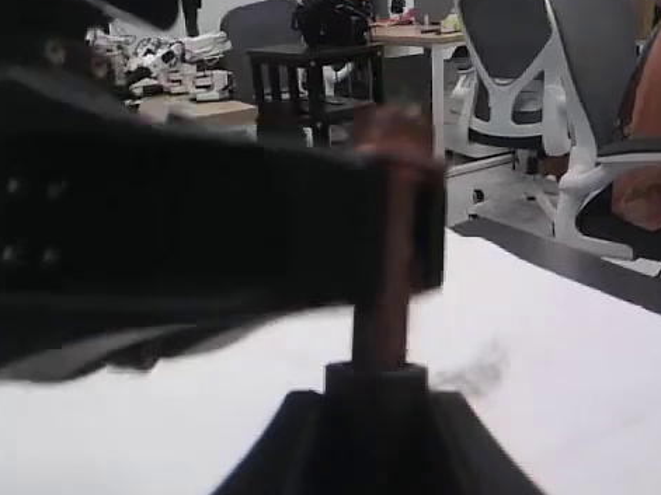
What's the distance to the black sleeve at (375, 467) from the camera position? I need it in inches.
It's roughly 4.1in from the lens.
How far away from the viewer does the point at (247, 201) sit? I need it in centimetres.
Maybe 11.2cm.
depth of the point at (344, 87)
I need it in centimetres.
Around 227.7cm.
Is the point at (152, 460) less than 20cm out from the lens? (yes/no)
no
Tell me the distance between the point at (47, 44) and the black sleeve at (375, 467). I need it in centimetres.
Somewhere around 14.2cm.
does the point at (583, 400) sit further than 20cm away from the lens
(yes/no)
yes
